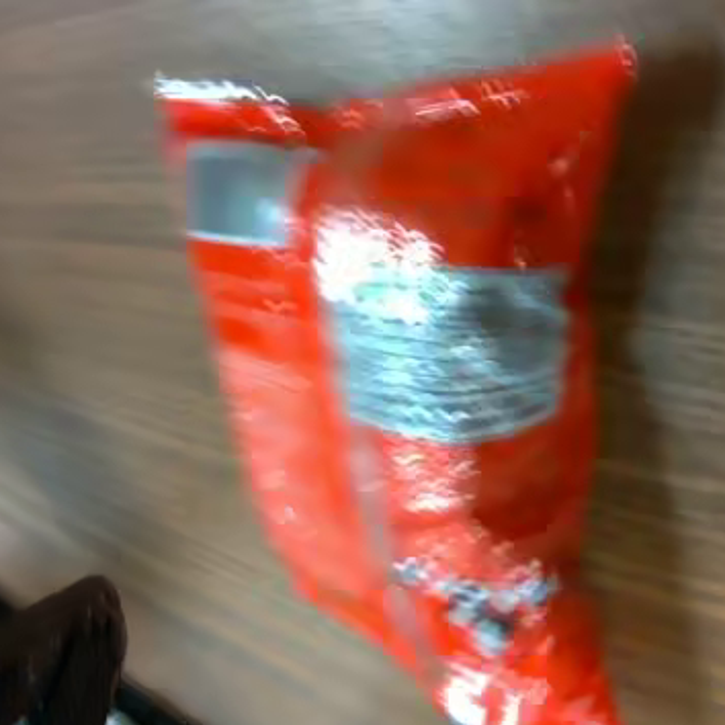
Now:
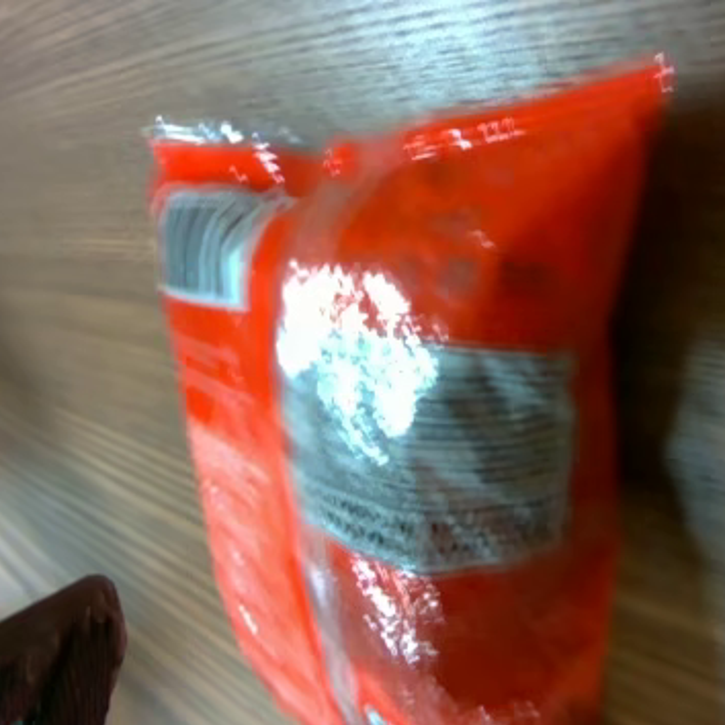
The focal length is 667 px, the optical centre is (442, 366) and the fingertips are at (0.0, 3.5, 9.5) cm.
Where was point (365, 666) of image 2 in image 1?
[404, 523]
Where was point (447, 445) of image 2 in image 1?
[472, 342]
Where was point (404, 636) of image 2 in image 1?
[440, 492]
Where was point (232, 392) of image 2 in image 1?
[270, 318]
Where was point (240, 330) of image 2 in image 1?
[279, 265]
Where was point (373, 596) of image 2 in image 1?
[412, 465]
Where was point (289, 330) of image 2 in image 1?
[329, 263]
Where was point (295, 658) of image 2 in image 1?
[329, 536]
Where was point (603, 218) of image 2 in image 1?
[585, 167]
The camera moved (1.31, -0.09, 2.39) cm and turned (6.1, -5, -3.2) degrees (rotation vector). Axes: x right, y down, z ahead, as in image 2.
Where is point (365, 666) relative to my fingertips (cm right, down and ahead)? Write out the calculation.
In image 1: (404, 523)
Lens distortion: small
Corrected for the turn = (404, 523) rotated by (-6.1, 5, 3.2) degrees = (451, 599)
Disparity in x = 451 - 365 = 86 px
Pixels from centre = 451 - 442 = 9 px
Depth = (focal length × move right - pixels from centre × move ahead) / disparity = (667 × 1.31 - 9 × 2.39) / 86 = (873.77 - 21.51) / 86 = 852.26 / 86 = 9.9 cm
Right of the camera = (x - centre x) × depth / focal length = (365 - 442) × 9.9 / 667 = -1.1 cm
Down from the camera = (y - centre y) × depth / focal length = (666 - 366) × 9.9 / 667 = 4.5 cm
From the fingertips = (right, down, depth) - fingertips = (-1.1, 4.5, 9.9) - (0.0, 3.5, 9.5) = (-1.1, 1.0, 0.4) cm
If I closed now, would that point be between the fingertips? maybe
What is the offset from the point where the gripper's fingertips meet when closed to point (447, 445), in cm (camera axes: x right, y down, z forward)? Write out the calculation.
In image 1: (472, 342)
Lens distortion: small
Corrected for the turn = (472, 342) rotated by (-6.1, 5, 3.2) degrees = (530, 417)
Disparity in x = 530 - 447 = 83 px
Pixels from centre = 530 - 442 = 88 px
Depth = (focal length × move right - pixels from centre × move ahead) / disparity = (667 × 1.31 - 88 × 2.39) / 83 = (873.77 - 210.32) / 83 = 663.45 / 83 = 8.0 cm
Right of the camera = (x - centre x) × depth / focal length = (447 - 442) × 8.0 / 667 = 0.1 cm
Down from the camera = (y - centre y) × depth / focal length = (445 - 366) × 8.0 / 667 = 0.9 cm
From the fingertips = (right, down, depth) - fingertips = (0.1, 0.9, 8.0) - (0.0, 3.5, 9.5) = (0.1, -2.6, -1.5) cm
If I closed now, would that point be between the fingertips? no
